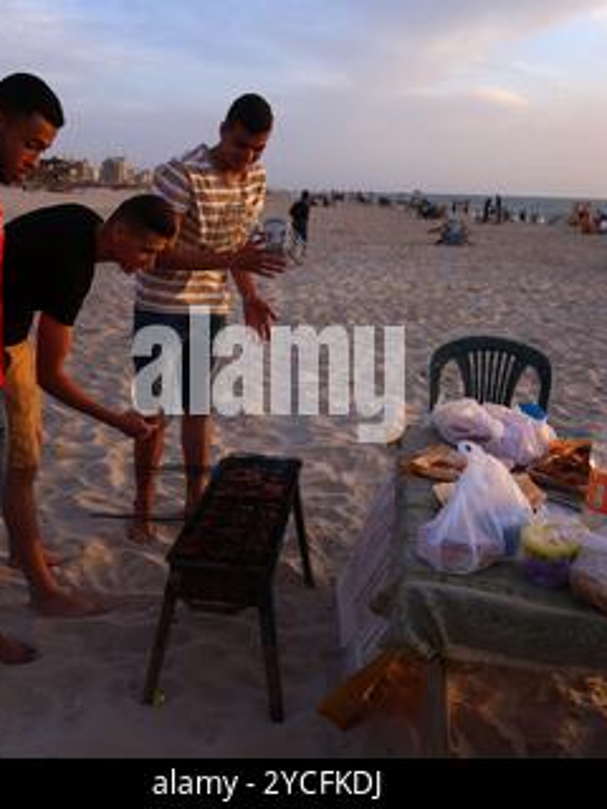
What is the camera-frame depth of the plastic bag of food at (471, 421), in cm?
333.2
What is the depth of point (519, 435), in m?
3.211
